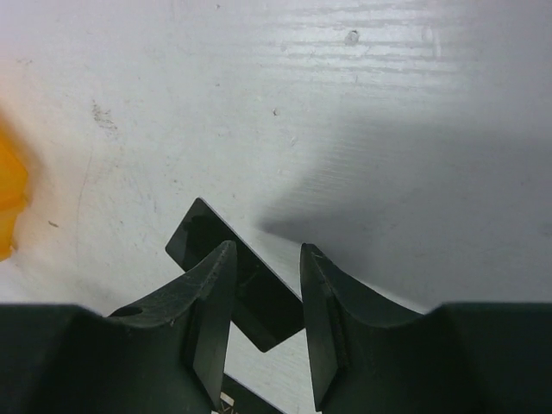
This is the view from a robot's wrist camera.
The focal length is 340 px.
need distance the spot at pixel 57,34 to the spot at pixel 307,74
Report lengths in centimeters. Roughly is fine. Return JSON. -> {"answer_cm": 14}
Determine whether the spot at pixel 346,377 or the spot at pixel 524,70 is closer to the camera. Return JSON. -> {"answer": "spot at pixel 346,377"}
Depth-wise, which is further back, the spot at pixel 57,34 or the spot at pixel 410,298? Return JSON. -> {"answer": "spot at pixel 57,34"}
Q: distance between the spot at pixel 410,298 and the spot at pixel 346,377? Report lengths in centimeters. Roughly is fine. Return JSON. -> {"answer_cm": 8}
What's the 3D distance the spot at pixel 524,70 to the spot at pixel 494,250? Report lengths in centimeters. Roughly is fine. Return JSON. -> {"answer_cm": 6}
